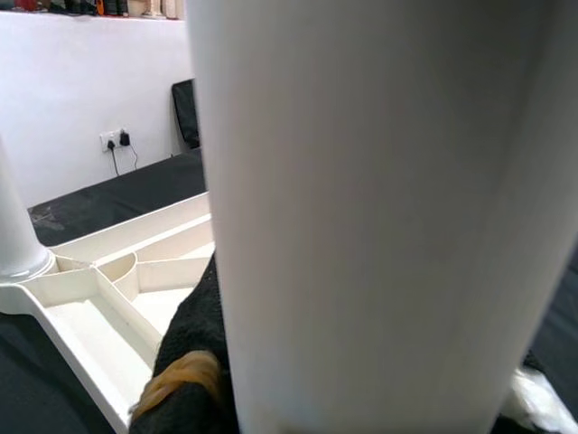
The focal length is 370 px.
Report the point-to-point distance between the spot at (20, 331) and the spot at (49, 318). Give it in centimeters.
4 cm.
Looking at this photo, is the spot at (75, 375) or the spot at (295, 297) farther from where the picture was taken?
The spot at (75, 375).
Compute the depth difference, the spot at (49, 318) minus the spot at (393, 417). Give it in centimeters.
19 cm.
I want to know how far the spot at (555, 222) is from the camera. Give it in centimeters.
5 cm.
closer to camera: the spot at (20, 331) or the spot at (472, 165)?
The spot at (472, 165).
Determine the distance from the spot at (472, 165) to the spot at (295, 297). Give it in centimeters.
3 cm.
Compute the norm of the vector from the spot at (393, 417) to the spot at (555, 222). Give it in centimeters.
4 cm.
